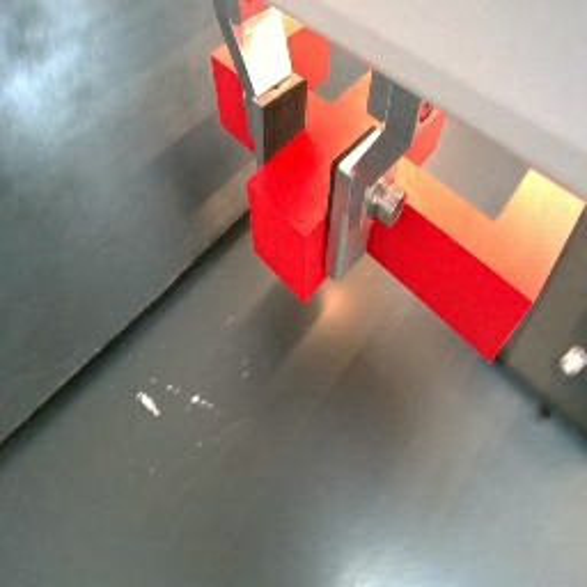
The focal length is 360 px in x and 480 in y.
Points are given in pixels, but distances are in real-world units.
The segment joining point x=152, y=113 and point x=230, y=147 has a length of 53 mm.
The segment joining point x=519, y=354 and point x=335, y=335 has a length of 105 mm.
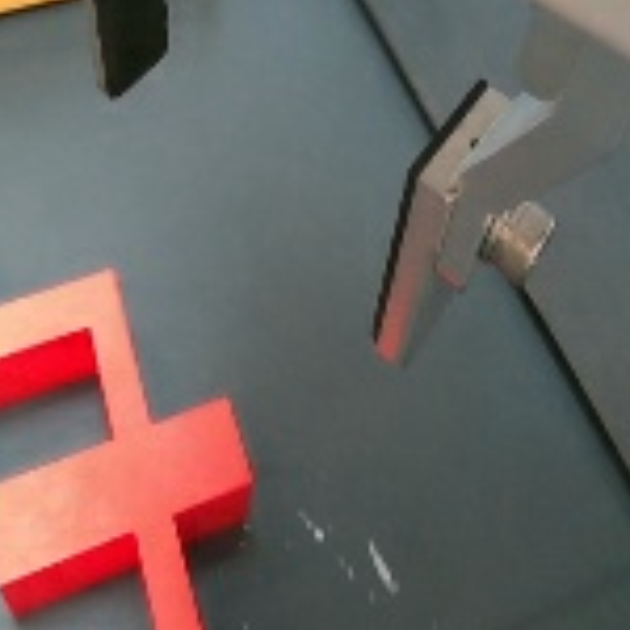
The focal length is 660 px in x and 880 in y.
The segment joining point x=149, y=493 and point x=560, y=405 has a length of 201 mm.
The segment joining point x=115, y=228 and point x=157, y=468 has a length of 123 mm.
